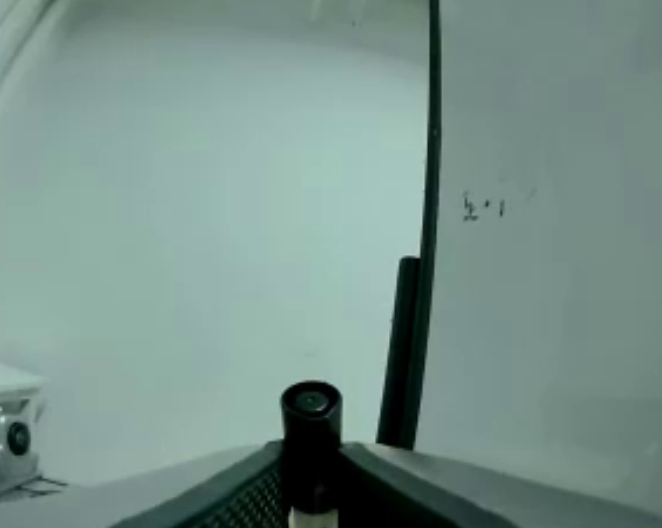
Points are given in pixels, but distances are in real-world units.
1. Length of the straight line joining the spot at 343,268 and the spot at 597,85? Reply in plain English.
I'd say 1.54 m.
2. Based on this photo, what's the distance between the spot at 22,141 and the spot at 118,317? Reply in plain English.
1.13 m
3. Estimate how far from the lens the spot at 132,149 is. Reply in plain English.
It's 1.59 m away.
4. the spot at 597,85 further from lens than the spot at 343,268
No
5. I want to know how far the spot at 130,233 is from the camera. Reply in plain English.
Roughly 1.51 m.
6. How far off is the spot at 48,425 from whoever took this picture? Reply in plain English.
Estimated at 1.26 m.
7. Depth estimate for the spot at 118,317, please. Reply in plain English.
I'd say 1.44 m.
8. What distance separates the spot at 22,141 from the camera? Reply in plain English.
About 1.46 m from the camera.
